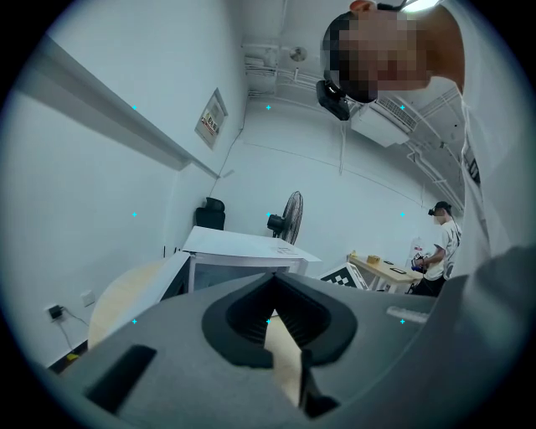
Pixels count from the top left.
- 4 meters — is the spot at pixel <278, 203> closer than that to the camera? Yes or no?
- Yes
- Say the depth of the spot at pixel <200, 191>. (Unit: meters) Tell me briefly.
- About 1.36 meters from the camera.
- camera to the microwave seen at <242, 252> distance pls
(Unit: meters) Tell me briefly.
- About 0.34 meters.
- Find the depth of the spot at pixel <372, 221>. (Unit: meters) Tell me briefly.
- It's 1.91 meters away.
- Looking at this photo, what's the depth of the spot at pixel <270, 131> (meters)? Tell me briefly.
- 1.82 meters from the camera.
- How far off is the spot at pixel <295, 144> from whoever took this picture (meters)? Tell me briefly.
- That's 1.84 meters.
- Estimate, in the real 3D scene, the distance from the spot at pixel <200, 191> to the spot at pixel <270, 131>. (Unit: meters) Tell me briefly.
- They're about 1.42 meters apart.
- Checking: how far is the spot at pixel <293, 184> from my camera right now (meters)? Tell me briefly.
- Somewhere near 1.84 meters.
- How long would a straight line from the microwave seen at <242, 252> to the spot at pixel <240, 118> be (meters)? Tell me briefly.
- Somewhere around 2.16 meters.
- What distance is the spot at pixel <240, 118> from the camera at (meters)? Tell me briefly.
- Around 1.71 meters.
